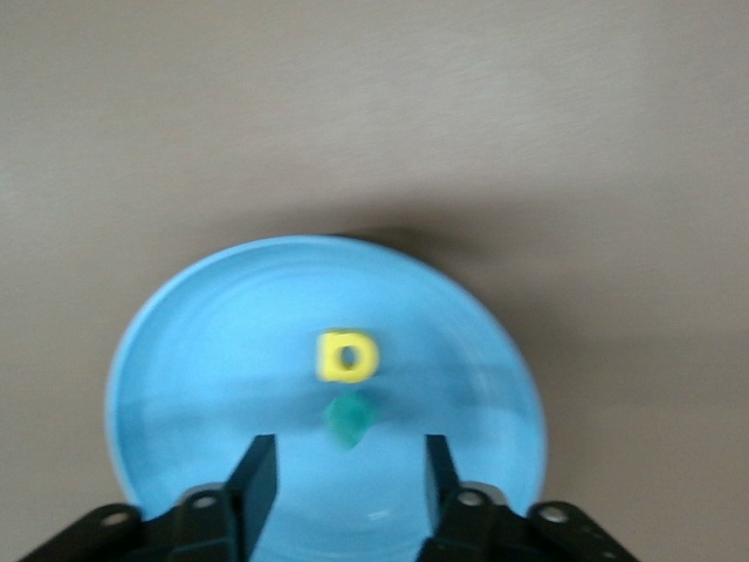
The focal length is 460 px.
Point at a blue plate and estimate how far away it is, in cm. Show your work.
Position in the image: (217, 356)
Endpoints: (108, 399), (537, 399)
Span in the image = 537 − 108 = 429 px
Physical span ≈ 19.1 cm
Distance = focal length × physical span ÷ span in the image = 460 × 19.1 ÷ 429 = 20.5 cm
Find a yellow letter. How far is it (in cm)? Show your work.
Position in the image: (334, 342)
Endpoints: (319, 355), (378, 358)
Span in the image = √((378 − 319)² + (358 − 355)²) = 59 px
Physical span ≈ 2.7 cm
Distance = focal length × physical span ÷ span in the image = 460 × 2.7 ÷ 59 = 21.1 cm
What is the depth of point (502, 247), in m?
0.199
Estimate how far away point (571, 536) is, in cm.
9.8
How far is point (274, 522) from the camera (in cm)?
23.6
